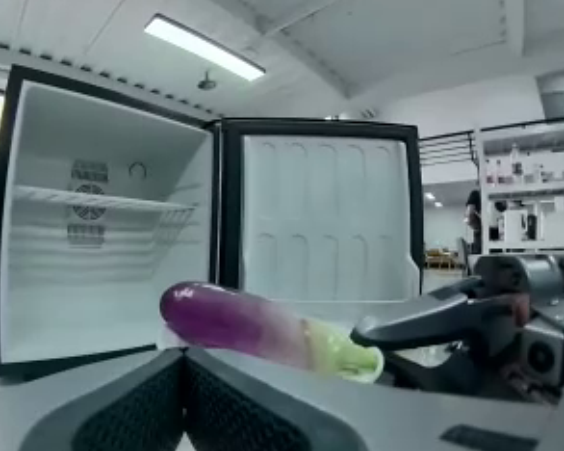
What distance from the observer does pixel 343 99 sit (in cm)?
360.4

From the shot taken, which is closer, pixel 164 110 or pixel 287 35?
pixel 164 110

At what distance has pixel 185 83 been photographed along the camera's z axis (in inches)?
129.14

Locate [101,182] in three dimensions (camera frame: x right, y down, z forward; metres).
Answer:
(-0.413, -0.101, 0.577)

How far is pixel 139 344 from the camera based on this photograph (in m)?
0.446

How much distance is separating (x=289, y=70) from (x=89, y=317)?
10.998ft

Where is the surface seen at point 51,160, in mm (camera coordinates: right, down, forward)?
(-480, -139, 473)

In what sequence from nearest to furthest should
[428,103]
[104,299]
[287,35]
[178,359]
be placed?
[178,359] < [104,299] < [287,35] < [428,103]

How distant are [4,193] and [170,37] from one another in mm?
2186

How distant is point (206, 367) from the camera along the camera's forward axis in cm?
9.4

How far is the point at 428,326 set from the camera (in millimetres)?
191

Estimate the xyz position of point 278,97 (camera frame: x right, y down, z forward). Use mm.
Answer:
(17, -1782, 3949)

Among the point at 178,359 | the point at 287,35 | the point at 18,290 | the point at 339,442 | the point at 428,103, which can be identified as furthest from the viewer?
the point at 428,103

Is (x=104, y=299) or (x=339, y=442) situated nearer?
(x=339, y=442)

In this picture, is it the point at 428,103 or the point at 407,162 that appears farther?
the point at 428,103

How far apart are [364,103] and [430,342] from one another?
150.79 inches

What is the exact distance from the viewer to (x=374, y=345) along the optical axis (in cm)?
19.5

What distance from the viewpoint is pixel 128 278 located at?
0.638 metres

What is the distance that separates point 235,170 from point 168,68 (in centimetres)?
310.3

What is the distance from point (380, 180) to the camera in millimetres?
623

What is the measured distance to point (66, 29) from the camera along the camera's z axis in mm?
1859

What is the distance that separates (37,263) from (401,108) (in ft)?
16.634

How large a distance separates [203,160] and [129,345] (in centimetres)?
39.9
